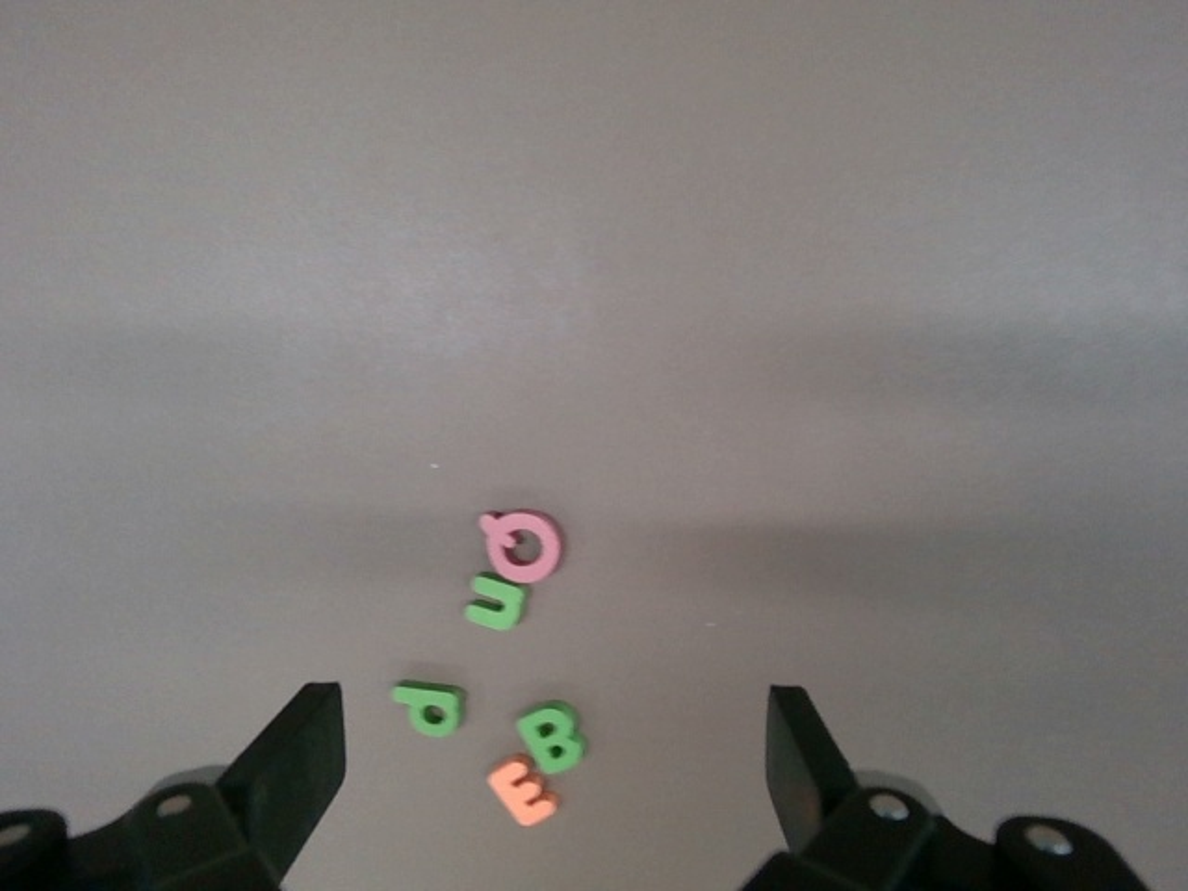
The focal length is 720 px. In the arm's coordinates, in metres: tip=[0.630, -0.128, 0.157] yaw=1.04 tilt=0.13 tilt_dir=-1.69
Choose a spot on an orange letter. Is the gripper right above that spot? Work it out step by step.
Orange letter: at (524, 795)
Where the gripper would land: (620, 540)
Gap right in the picture ~ -0.049 m
Gap up in the picture ~ -0.126 m
Picture right, in the arm's axes = (cos(yaw), sin(yaw)) = (cos(1.04), sin(1.04)) = (0.506, 0.862)
Picture up, in the arm's axes = (-sin(yaw), cos(yaw)) = (-0.862, 0.506)
Move = gap right * picture right + gap up * picture up = -0.049 * (0.506, 0.862) + (-0.126) * (-0.862, 0.506) = (0.084, -0.106) m
New position = tip + move = (0.630, -0.128) + (0.084, -0.106) = (0.714, -0.234) m
Length of the move = sqrt(0.084**2 + (-0.106)**2) = 0.135 m
Lined up (within 0.02 m)? 0.135 >= 0.02, so no
